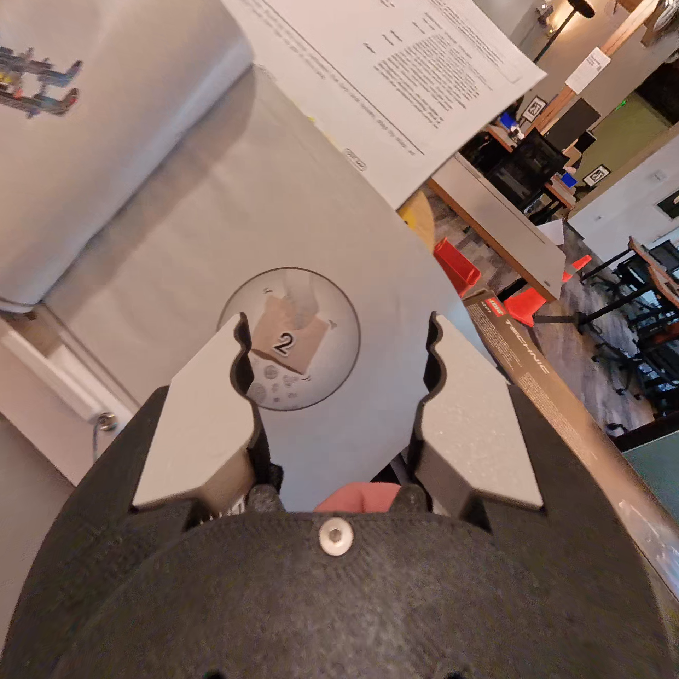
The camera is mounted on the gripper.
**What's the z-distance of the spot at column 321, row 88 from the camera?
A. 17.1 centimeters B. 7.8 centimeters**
A.

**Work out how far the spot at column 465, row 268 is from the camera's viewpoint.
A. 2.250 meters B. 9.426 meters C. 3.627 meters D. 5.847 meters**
A.

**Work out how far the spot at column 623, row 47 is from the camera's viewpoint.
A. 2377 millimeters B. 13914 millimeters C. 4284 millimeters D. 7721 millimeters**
C.

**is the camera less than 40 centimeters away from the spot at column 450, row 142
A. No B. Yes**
B.

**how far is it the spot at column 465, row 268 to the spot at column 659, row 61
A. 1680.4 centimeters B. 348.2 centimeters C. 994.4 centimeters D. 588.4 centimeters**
D.

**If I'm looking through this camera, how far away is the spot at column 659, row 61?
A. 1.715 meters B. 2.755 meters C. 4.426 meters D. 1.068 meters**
C.

